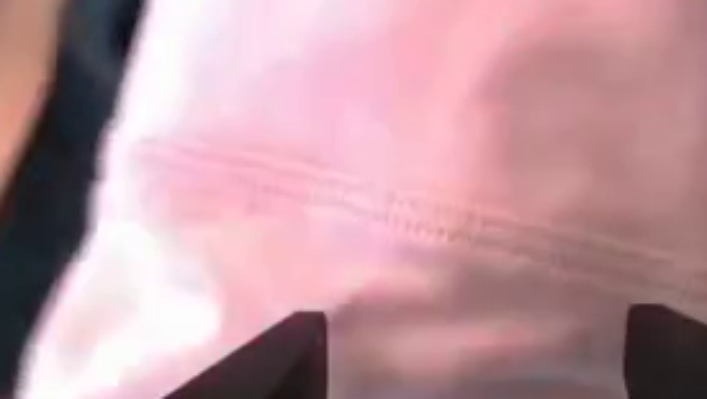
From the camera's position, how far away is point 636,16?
0.113 meters

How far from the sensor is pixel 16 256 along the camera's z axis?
0.226 meters

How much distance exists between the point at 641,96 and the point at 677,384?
0.142ft

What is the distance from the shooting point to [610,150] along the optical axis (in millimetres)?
113

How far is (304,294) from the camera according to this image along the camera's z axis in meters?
0.119

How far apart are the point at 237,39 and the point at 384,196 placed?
0.109ft

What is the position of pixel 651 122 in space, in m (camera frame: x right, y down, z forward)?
(0.041, -0.011, 0.113)

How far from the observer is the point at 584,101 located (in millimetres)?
113

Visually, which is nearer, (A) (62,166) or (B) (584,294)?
(B) (584,294)

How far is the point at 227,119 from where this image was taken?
0.411ft

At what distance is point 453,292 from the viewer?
114 millimetres

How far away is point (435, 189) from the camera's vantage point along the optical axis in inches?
4.50

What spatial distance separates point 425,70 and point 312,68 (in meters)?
0.017

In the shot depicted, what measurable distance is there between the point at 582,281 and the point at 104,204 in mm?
76

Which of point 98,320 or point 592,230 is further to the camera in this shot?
point 98,320

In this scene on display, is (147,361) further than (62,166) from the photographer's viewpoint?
No

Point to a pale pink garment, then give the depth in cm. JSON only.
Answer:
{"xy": [412, 114], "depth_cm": 11.7}

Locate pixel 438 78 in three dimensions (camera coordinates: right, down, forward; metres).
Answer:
(0.012, -0.017, 0.116)
